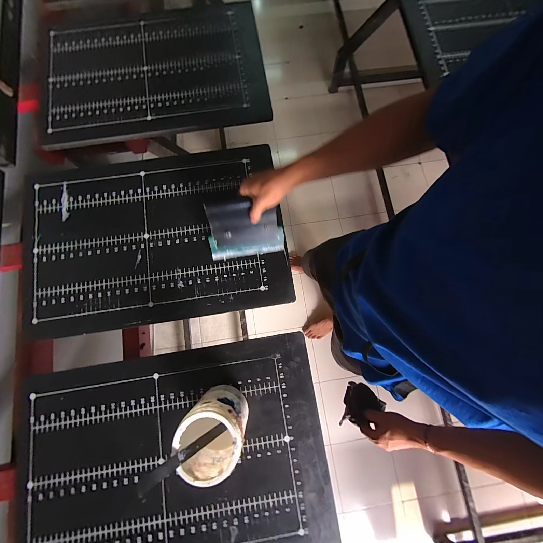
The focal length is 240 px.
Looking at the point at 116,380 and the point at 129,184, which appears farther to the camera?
the point at 129,184

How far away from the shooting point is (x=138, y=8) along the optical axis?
28.98 inches

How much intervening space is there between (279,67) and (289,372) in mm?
2189

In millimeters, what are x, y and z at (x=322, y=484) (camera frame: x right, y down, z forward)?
(100, 415, 458)

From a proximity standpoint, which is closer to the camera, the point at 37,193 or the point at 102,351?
the point at 37,193

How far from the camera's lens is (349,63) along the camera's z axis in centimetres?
158.0

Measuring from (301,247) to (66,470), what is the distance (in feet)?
4.30

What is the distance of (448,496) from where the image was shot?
132.1cm

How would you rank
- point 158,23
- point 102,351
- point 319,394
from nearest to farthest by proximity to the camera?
1. point 158,23
2. point 102,351
3. point 319,394

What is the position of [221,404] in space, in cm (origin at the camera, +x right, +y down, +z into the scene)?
(-8.1, 21.3, 37.8)

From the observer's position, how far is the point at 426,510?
1.28 metres

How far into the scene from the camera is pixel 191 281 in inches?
21.02

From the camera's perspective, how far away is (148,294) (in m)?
0.53

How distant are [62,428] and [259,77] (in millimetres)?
968

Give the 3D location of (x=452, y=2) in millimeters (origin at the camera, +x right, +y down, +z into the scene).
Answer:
(551, -818, 717)

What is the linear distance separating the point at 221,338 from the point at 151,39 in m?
1.25

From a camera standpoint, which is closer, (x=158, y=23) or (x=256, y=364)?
(x=256, y=364)

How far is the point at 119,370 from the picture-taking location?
501mm

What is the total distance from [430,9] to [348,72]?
113.9cm

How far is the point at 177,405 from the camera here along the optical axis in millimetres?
482

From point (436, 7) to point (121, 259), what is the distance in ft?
3.75

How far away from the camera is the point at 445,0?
2.352 ft

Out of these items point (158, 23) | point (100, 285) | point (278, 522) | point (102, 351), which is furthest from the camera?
point (102, 351)
